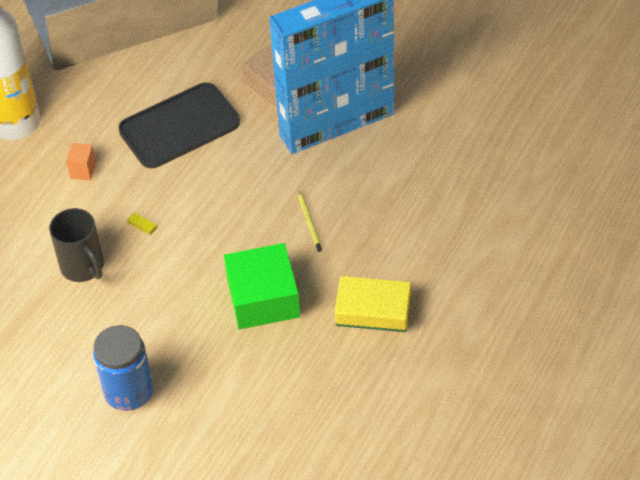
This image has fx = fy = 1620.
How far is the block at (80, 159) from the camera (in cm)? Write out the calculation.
Physical size ≈ 6.0 cm
Edge pixels: (79, 179), (82, 144)
Size in pixels = √((82 - 79)² + (179 - 144)²) = 35 px
Depth = focal length × physical size / size in pixels = 1620 × 6.0 / 35 = 277.7 cm
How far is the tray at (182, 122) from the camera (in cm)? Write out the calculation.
Physical size ≈ 19.7 cm
Edge pixels: (130, 148), (228, 101)
Size in pixels = √((228 - 130)² + (148 - 101)²) = 109 px
Depth = focal length × physical size / size in pixels = 1620 × 19.7 / 109 = 292.8 cm
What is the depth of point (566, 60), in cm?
290.3
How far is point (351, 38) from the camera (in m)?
2.640
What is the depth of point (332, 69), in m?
2.675
